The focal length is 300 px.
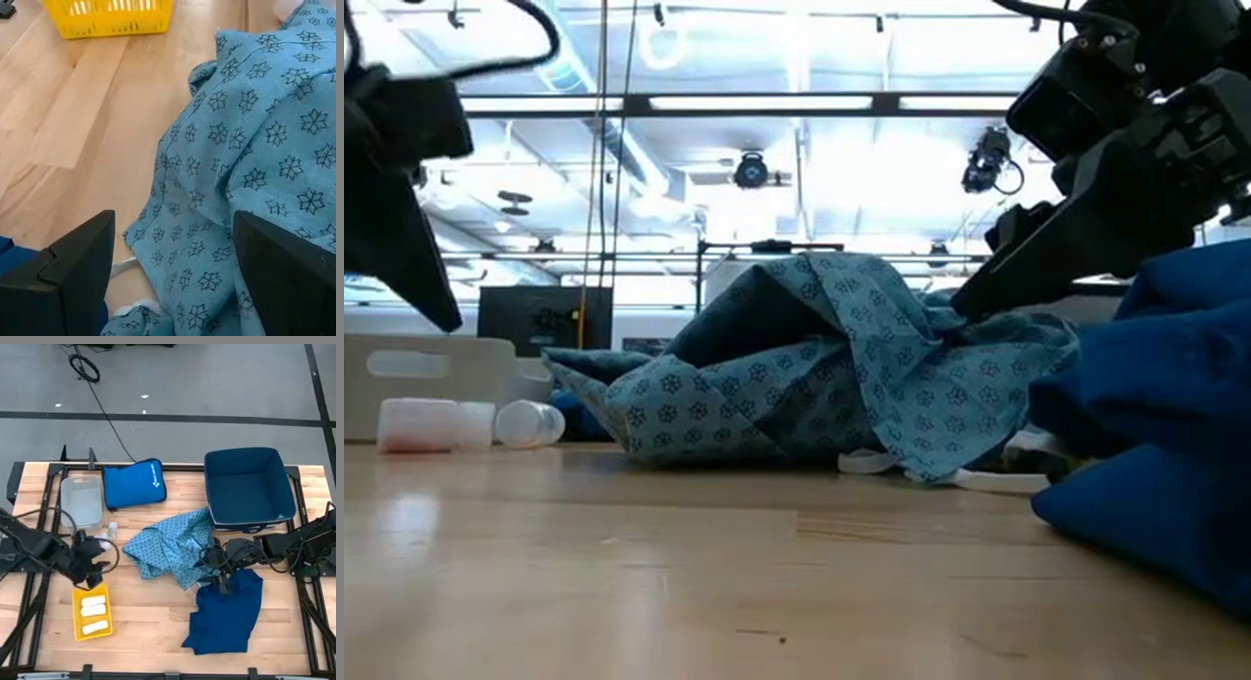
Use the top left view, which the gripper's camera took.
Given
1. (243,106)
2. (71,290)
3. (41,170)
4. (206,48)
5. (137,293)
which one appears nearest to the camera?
(71,290)

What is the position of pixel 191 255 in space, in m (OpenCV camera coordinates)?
(0.010, 0.038, 0.131)

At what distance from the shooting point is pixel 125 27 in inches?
13.59

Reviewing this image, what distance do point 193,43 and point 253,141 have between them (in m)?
0.266

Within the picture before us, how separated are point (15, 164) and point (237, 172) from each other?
0.193 m

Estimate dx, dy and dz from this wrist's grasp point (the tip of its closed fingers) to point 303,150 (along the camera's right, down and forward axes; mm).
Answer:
(45, -26, 4)

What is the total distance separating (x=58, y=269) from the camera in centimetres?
6.0

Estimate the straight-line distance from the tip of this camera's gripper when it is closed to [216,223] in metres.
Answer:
0.026

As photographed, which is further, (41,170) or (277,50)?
(41,170)

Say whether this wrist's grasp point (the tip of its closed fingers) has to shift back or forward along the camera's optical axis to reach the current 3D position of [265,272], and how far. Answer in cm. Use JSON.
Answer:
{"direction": "back", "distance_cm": 2.4}

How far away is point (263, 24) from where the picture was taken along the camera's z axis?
14.38 inches

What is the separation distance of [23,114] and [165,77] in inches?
5.52

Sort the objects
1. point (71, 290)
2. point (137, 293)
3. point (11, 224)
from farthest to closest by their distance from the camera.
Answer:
point (11, 224) → point (137, 293) → point (71, 290)

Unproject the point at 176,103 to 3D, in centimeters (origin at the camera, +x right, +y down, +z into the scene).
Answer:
(0.8, -5.9, 27.9)

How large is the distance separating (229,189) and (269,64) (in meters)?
0.047

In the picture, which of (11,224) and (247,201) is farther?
(11,224)

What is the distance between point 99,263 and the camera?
0.261 ft

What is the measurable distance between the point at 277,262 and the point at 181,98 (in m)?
0.223

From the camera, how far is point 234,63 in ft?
0.382

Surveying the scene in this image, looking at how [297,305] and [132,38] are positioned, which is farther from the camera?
[132,38]

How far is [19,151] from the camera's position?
0.245 m

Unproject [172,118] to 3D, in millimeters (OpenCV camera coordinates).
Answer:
(4, -42, 265)

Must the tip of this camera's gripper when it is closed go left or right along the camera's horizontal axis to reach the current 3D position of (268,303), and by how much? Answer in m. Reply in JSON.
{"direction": "right", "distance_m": 0.023}

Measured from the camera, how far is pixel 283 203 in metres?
0.113

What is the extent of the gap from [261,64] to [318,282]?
7.5cm

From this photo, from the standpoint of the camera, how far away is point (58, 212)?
20.8cm

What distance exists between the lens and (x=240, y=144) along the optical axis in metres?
0.111
